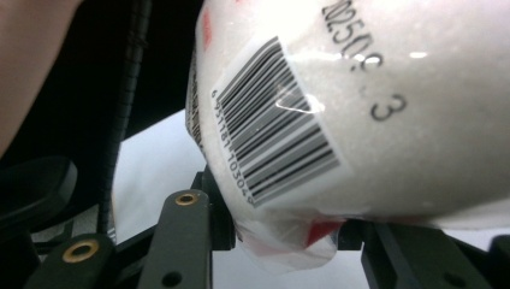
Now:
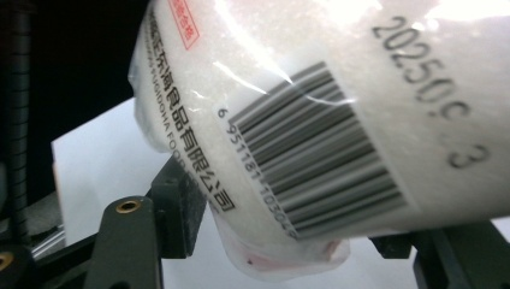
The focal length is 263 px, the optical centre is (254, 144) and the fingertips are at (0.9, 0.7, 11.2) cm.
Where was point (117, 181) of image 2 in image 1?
[162, 183]
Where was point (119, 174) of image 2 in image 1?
[164, 176]
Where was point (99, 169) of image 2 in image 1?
[149, 173]
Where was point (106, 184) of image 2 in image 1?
[153, 187]
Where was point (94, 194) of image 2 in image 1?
[143, 197]
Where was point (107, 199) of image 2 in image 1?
[156, 199]
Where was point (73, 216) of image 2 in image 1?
[123, 219]
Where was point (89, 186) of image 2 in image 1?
[139, 190]
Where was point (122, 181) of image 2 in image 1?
[167, 185]
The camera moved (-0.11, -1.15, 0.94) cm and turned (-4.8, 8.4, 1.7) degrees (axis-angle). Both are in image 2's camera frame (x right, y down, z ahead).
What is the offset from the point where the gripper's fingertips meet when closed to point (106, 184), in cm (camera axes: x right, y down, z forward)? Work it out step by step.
In image 1: (153, 187)
Lens distortion: small, but the shift is too small to rely on once the turn is undone
Estimated depth ≈ 27.1 cm
Right of the camera ≈ -15.4 cm
Down from the camera ≈ 4.2 cm
From the fingertips = (right, down, depth) − fingertips = (-15.4, 4.2, 27.1) − (0.9, 0.7, 11.2) = (-16.3, 3.5, 15.9) cm
Between the fingers? no
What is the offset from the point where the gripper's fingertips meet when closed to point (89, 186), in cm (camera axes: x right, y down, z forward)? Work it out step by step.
In image 1: (139, 190)
Lens distortion: small, but the shift is too small to rely on once the turn is undone
Estimated depth ≈ 27.6 cm
Right of the camera ≈ -17.5 cm
Down from the camera ≈ 4.4 cm
From the fingertips = (right, down, depth) − fingertips = (-17.5, 4.4, 27.6) − (0.9, 0.7, 11.2) = (-18.4, 3.7, 16.4) cm
Between the fingers? no
